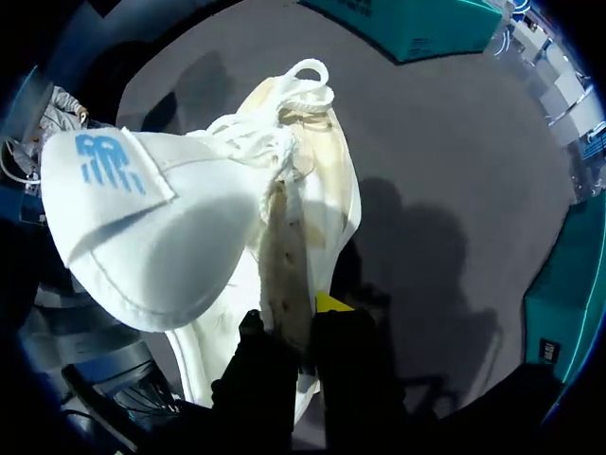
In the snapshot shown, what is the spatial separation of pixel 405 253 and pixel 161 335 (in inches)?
14.79

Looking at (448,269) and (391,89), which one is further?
(391,89)

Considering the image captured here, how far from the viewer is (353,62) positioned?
0.757 feet

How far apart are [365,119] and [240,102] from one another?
0.594ft

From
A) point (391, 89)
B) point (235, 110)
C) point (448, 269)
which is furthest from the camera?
point (235, 110)

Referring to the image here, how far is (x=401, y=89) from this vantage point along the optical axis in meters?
0.214

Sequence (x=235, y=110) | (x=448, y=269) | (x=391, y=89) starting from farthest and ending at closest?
(x=235, y=110), (x=391, y=89), (x=448, y=269)

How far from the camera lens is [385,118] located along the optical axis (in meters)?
0.212

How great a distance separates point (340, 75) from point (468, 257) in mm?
290

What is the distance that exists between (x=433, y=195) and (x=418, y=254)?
6.7 cm

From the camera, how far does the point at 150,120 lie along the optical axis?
292mm

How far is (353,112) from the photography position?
220 millimetres

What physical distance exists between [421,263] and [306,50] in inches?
13.92

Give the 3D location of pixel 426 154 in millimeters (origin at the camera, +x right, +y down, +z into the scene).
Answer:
(140, -75, 199)

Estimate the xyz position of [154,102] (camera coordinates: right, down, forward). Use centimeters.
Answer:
(-34.9, -26.4, 30.2)

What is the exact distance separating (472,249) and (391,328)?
5.21 inches

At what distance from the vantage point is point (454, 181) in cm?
18.9

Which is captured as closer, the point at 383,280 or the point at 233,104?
the point at 383,280

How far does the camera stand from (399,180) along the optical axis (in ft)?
0.659

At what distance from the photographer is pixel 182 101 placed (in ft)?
0.914

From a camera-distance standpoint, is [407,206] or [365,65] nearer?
[407,206]

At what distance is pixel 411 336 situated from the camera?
6.88 inches

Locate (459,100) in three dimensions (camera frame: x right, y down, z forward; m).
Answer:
(0.229, -0.178, 0.197)
